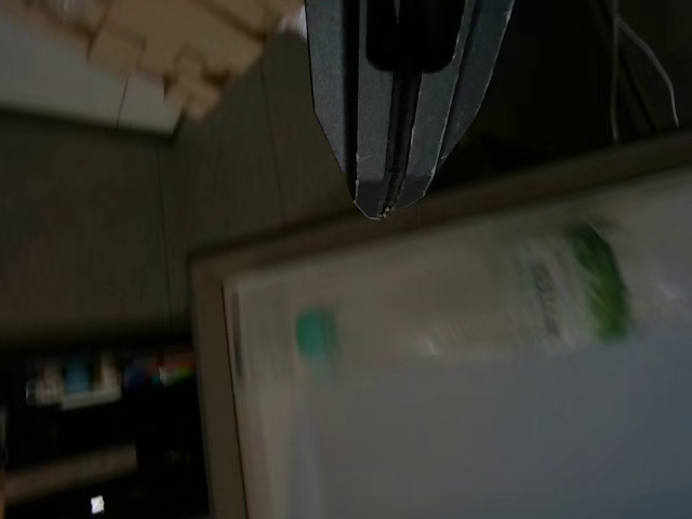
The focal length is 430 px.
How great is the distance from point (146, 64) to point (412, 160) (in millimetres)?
514

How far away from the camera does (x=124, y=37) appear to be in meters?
0.451

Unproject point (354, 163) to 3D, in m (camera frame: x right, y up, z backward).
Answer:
(0.001, 0.020, -0.085)

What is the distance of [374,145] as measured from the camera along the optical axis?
3.15 inches

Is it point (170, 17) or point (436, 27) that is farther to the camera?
point (170, 17)

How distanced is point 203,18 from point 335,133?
445 millimetres

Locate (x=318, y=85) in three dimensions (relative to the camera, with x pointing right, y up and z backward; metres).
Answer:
(-0.005, 0.030, -0.072)

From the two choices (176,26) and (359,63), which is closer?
(359,63)

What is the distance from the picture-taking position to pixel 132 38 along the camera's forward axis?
1.490 ft

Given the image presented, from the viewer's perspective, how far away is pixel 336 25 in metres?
0.064

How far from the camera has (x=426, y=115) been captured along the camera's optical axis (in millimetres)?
74

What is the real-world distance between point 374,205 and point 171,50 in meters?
0.480

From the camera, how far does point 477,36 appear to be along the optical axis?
0.067 m

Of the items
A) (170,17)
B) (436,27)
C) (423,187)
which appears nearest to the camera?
(436,27)

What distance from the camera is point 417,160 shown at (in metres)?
0.084

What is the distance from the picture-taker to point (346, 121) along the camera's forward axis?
0.076 metres

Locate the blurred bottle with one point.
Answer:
(562, 285)
